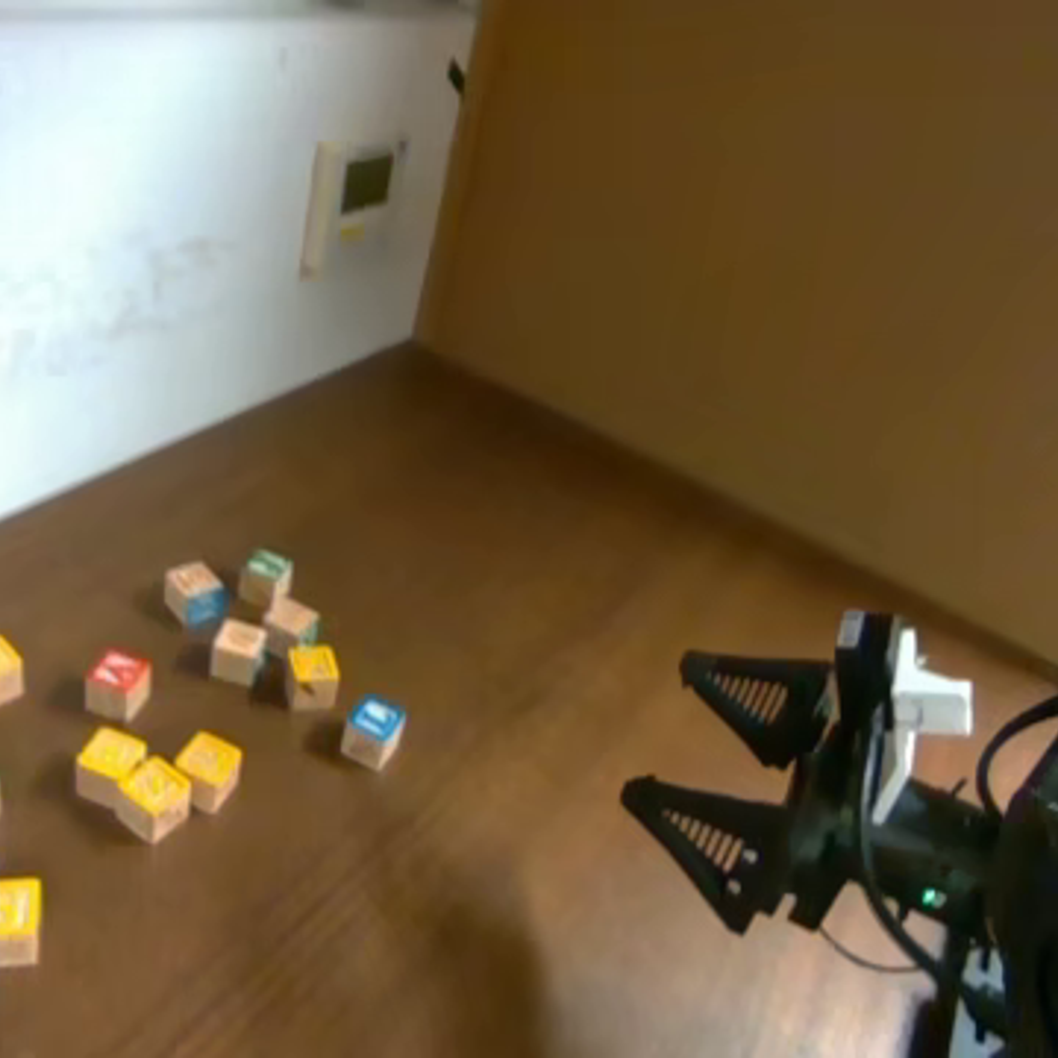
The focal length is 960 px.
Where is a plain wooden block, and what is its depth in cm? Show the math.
Position in the image: (24, 886)
Edges: (17, 880), (17, 965)
Apparent span = 965 - 880 = 85 px
Physical span ~ 4.2 cm
Depth = focal length * physical span / apparent span = 960 * 4.2 / 85 = 47.4 cm
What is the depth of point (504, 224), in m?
1.057
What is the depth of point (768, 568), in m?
0.948
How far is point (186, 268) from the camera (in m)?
0.792
